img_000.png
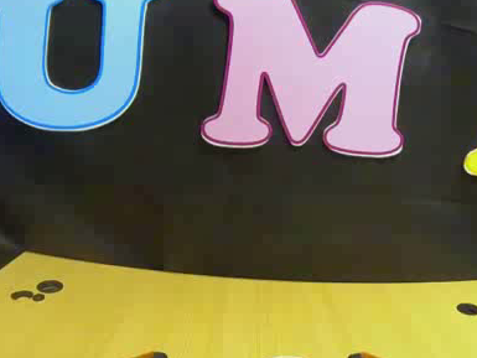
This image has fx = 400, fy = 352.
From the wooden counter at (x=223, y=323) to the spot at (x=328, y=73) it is 0.502 m.
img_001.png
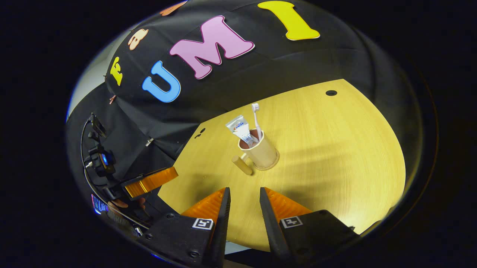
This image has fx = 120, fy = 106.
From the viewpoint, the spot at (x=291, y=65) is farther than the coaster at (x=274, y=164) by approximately 0.110 m.
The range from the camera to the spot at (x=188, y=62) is 0.466 m.
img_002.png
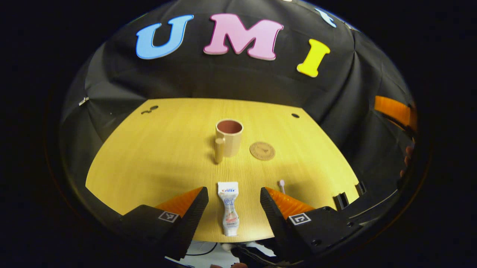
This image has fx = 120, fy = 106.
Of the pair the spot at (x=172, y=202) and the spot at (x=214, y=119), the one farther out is the spot at (x=214, y=119).
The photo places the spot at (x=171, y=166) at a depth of 0.299 m.
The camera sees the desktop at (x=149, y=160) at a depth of 0.297 m.
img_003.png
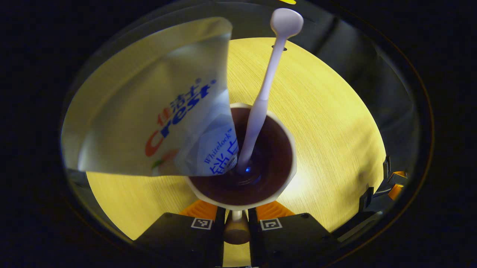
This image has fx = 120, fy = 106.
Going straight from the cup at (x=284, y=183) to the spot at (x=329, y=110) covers 0.222 m.
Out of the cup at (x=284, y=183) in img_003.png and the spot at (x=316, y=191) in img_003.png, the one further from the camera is the spot at (x=316, y=191) in img_003.png.
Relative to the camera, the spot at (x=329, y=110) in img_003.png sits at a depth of 0.191 m.
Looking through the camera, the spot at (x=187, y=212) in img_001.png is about 0.083 m away.
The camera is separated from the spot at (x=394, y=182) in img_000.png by 0.690 m.
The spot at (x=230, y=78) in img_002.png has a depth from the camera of 0.551 m.
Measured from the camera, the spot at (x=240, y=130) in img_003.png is 0.112 m away.
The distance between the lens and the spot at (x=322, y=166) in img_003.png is 0.160 m.
